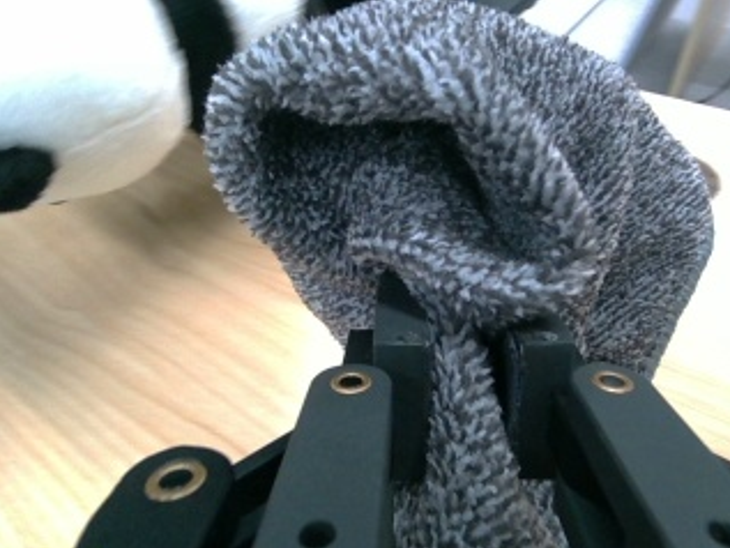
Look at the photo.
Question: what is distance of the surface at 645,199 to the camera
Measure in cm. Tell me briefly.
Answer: The surface at 645,199 is at a depth of 10.5 centimeters.

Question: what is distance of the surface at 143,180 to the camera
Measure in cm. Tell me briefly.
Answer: The surface at 143,180 is at a depth of 35.8 centimeters.

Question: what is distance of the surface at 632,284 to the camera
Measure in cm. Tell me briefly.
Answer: The surface at 632,284 is at a depth of 11.6 centimeters.

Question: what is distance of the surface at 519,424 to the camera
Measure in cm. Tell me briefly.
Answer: The surface at 519,424 is at a depth of 7.6 centimeters.

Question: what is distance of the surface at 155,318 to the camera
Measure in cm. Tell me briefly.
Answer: The surface at 155,318 is at a depth of 27.2 centimeters.

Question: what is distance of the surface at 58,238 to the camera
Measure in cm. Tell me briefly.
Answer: The surface at 58,238 is at a depth of 33.0 centimeters.

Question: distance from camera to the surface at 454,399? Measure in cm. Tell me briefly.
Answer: The scene depth at the surface at 454,399 is 7.7 centimeters.

